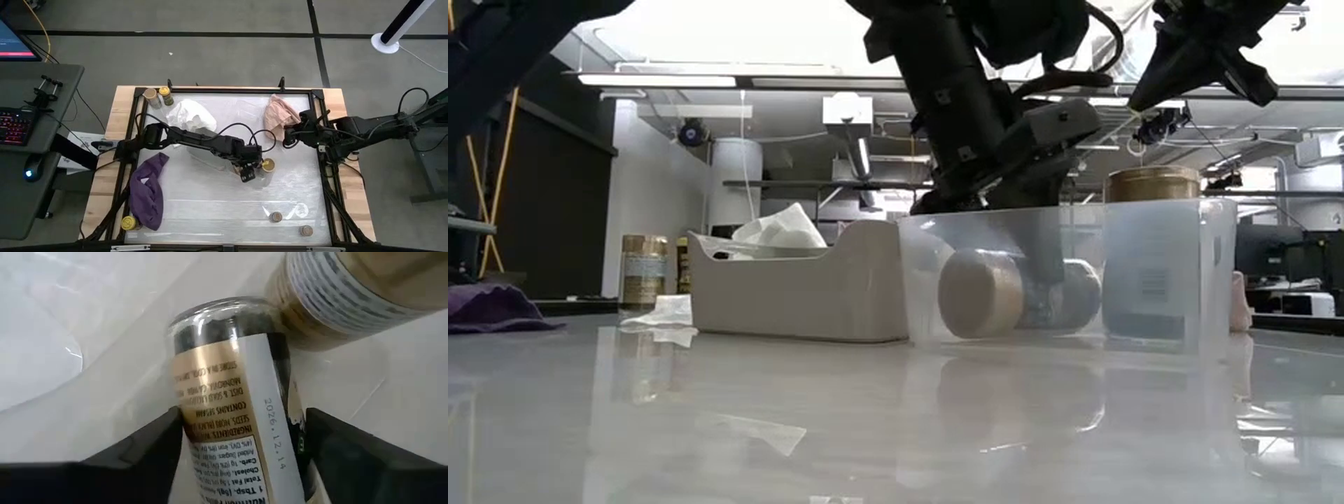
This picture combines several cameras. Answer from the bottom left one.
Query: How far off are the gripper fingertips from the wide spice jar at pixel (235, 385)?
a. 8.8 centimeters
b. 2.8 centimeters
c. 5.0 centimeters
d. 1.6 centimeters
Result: b
